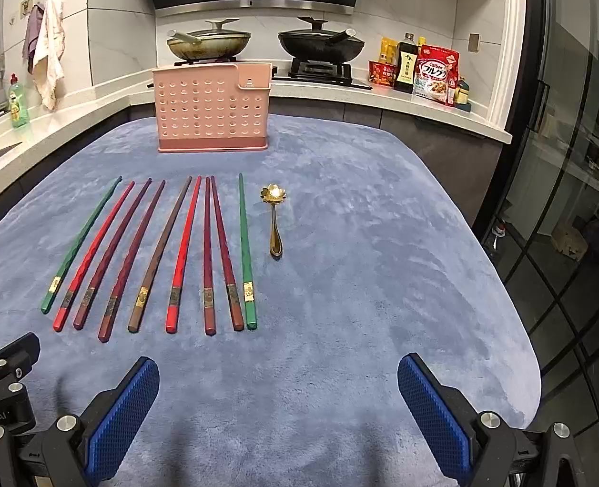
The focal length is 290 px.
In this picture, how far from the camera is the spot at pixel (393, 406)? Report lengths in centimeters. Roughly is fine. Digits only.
16

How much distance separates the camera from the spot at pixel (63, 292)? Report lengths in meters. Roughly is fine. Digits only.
0.20

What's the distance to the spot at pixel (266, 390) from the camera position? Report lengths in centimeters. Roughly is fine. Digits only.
16

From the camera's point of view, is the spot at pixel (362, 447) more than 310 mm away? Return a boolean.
False

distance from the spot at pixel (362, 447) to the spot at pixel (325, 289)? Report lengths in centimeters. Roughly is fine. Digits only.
13

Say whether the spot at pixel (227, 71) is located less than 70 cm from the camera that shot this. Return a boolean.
True

